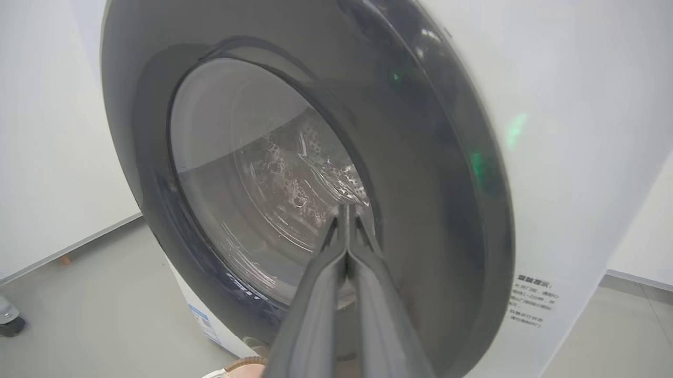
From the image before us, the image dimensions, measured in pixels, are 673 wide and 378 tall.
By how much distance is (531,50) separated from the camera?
0.14m

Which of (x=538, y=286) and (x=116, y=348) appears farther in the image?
(x=116, y=348)

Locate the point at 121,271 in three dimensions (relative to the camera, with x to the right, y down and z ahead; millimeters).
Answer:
(-717, 211, 839)

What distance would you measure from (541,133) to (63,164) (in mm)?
1137

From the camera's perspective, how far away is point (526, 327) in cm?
21.0

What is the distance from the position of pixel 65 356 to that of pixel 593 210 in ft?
3.22

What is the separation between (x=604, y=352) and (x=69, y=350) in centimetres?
128.3

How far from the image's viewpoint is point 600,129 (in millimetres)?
142

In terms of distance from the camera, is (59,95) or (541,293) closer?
(541,293)

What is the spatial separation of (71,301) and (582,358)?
1364mm

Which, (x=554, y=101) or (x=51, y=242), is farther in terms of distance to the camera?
(x=51, y=242)

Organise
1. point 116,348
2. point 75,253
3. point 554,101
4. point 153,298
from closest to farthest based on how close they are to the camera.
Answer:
point 554,101 → point 116,348 → point 153,298 → point 75,253

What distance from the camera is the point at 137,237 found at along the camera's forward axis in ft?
3.34

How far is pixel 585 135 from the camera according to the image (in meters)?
0.15

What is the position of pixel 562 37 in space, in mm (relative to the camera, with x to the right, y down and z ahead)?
(126, -96, 135)

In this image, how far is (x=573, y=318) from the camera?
0.19m

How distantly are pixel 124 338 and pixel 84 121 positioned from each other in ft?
2.17

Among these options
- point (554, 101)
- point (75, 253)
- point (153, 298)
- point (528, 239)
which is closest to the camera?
point (554, 101)

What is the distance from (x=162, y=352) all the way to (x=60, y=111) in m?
0.74

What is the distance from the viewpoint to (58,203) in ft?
2.54

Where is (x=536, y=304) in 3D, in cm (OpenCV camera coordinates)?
(16.0, 7.7, 19.9)

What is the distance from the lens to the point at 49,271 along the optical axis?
2.743ft

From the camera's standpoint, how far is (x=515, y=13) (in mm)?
138
